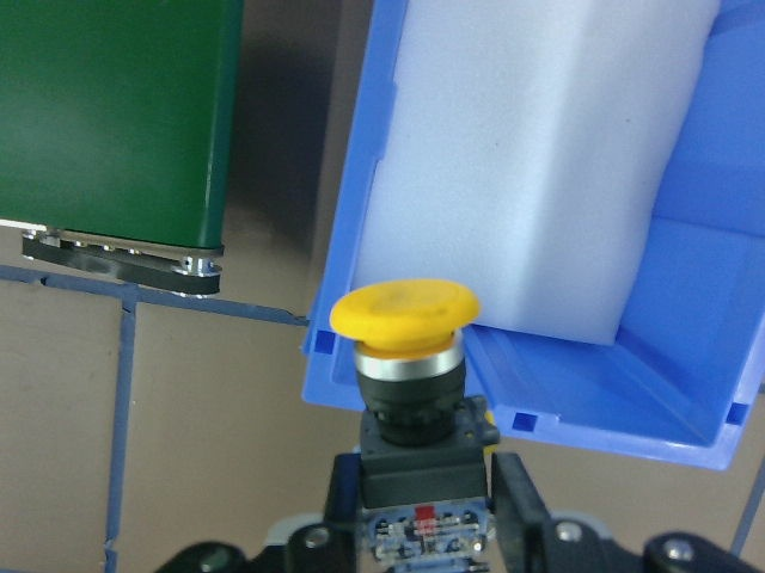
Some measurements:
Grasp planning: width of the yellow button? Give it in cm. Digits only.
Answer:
4.0
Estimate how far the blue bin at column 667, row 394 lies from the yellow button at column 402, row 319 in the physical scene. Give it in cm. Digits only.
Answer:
21.9
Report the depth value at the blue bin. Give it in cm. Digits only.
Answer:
29.8
